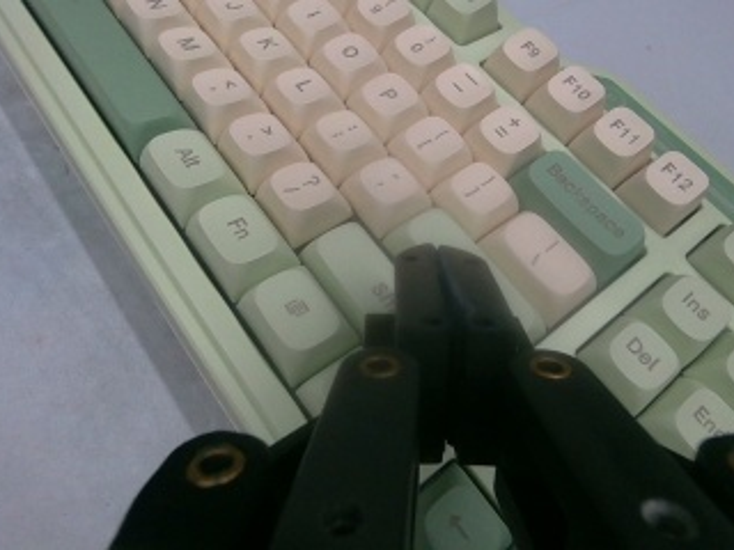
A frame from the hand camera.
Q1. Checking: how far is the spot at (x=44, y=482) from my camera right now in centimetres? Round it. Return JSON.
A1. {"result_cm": 11}

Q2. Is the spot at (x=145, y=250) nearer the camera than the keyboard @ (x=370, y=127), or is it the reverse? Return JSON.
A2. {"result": "spot at (x=145, y=250)"}

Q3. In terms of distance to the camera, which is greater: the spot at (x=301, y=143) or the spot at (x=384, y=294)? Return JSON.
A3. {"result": "spot at (x=301, y=143)"}

